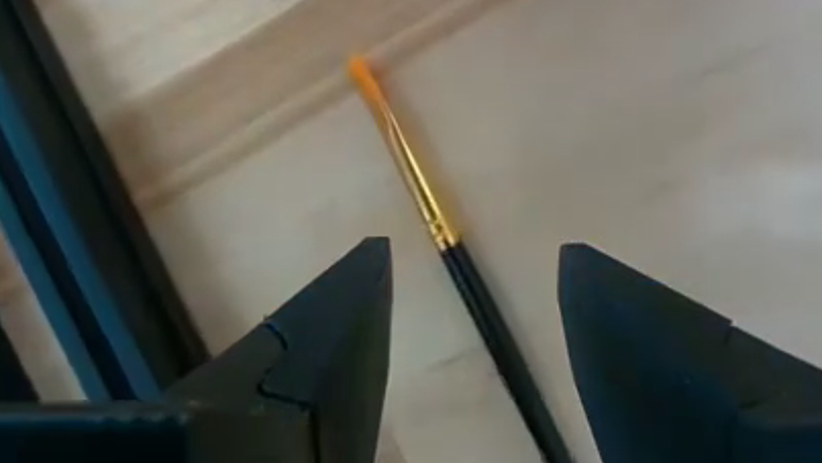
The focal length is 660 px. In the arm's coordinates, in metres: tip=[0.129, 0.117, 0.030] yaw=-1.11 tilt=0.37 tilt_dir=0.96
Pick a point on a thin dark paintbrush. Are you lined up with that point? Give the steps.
Thin dark paintbrush: pixel (498, 339)
Where the gripper would land: (492, 236)
Error right in the image: about 0.001 m
Error up in the image: about -0.023 m
Image right, in the arm's axes = (cos(yaw), sin(yaw)) = (cos(-1.11), sin(-1.11)) = (0.445, -0.896)
Image up, in the arm's axes = (-sin(yaw), cos(yaw)) = (0.896, 0.445)
Move = error right * image right + error up * image up = 0.001 * (0.445, -0.896) + (-0.023) * (0.896, 0.445) = (-0.020, -0.011) m
Goal = tip + move = (0.129, 0.117) + (-0.020, -0.011) = (0.109, 0.106) m
Distance to move = sqrt((-0.020)^2 + (-0.011)^2) = 0.023 m
Lined up (within 0.02 m)? 0.023 >= 0.02, so no
